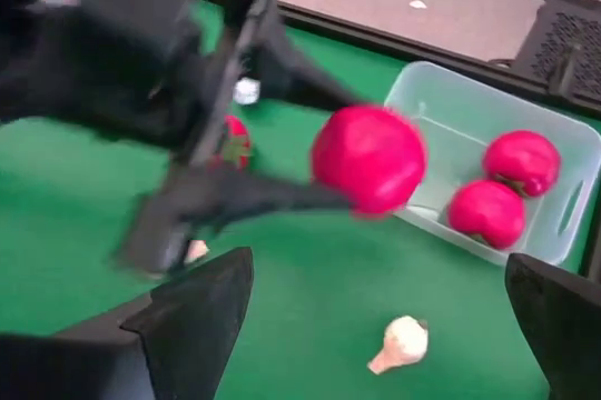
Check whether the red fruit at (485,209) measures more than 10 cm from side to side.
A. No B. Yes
A.
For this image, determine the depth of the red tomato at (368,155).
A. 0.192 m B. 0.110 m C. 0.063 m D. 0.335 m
A.
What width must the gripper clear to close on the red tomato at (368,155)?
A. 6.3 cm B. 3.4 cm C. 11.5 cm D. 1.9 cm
A.
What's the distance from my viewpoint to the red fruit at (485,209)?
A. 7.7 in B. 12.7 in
B.
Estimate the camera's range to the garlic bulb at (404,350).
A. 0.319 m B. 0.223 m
A.
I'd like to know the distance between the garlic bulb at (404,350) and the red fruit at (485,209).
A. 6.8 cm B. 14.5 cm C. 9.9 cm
B.
